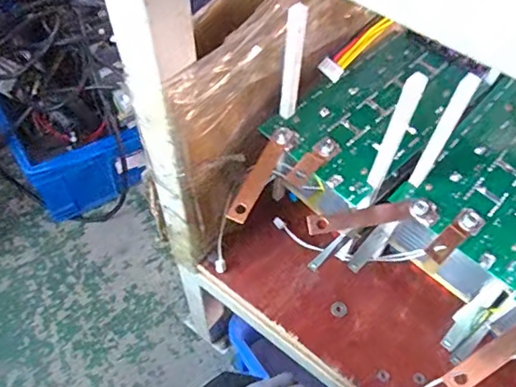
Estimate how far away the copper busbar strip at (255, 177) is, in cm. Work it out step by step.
Edges: (279, 144), (232, 220)
Real size ≈ 8.5 cm
Size in the image = √((279 - 232)² + (220 - 144)²) = 89 px
Focal length ≈ 480 px
Distance = focal length · real size / size in the image = 480 · 8.5 / 89 = 45.8 cm
